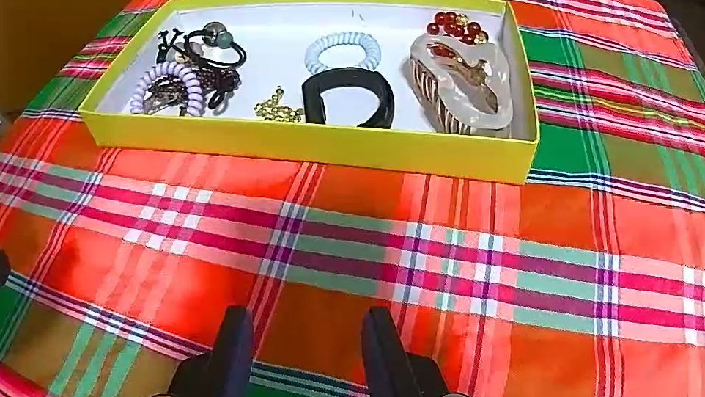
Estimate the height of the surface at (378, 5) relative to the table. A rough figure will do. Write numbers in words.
Eighteen millimetres.
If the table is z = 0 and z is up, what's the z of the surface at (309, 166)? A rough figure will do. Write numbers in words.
Zero millimetres.
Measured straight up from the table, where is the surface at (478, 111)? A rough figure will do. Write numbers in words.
Thirty-six millimetres.
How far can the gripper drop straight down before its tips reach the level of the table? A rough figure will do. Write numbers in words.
Sixty-two millimetres.
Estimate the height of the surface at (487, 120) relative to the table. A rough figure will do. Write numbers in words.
Thirty-five millimetres.
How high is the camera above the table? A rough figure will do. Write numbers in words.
One hundred eighty-seven millimetres.
